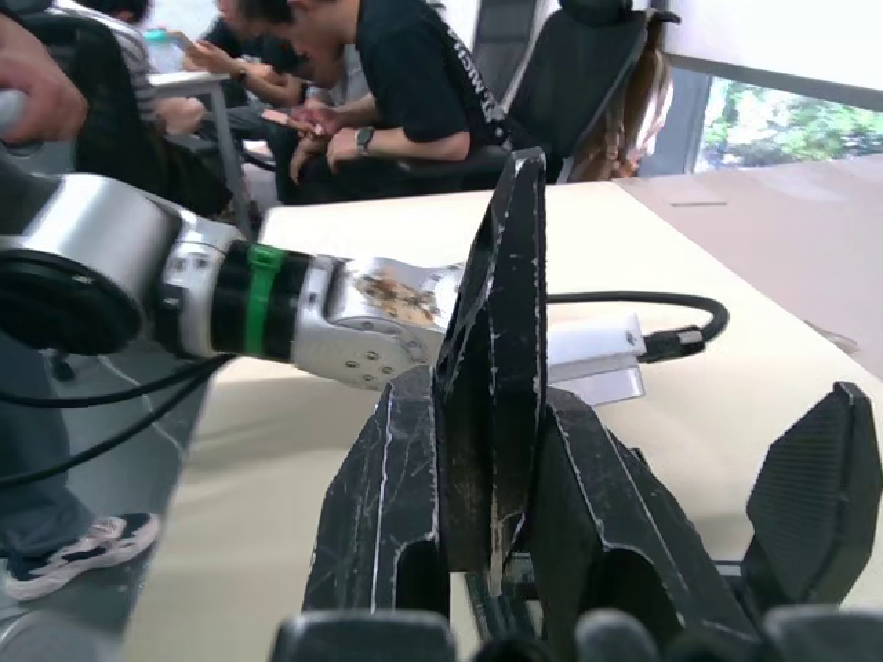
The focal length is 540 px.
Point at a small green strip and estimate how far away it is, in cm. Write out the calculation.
Location: (265, 261)
Opposite edges: (245, 350), (268, 247)
Apparent span = sqrt((268 - 245)^2 + (350 - 247)^2) = 106 px
Actual span ≈ 4.8 cm
Depth = focal length * actual span / apparent span = 540 * 4.8 / 106 = 24.5 cm
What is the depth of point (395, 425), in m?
0.071
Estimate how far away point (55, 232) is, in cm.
21.1
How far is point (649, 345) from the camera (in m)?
0.188
